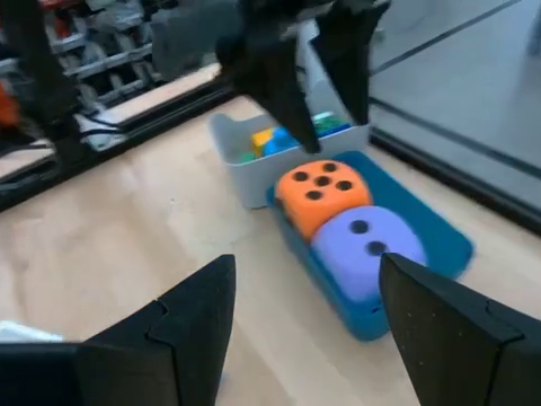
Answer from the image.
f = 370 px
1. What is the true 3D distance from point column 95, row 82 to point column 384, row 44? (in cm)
206.9 cm
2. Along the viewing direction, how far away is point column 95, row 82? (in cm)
206.1 cm
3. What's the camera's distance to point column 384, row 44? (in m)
2.763 m
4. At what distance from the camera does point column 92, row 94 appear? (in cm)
208.3 cm
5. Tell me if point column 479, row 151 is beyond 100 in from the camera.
no
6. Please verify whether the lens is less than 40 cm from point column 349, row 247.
yes
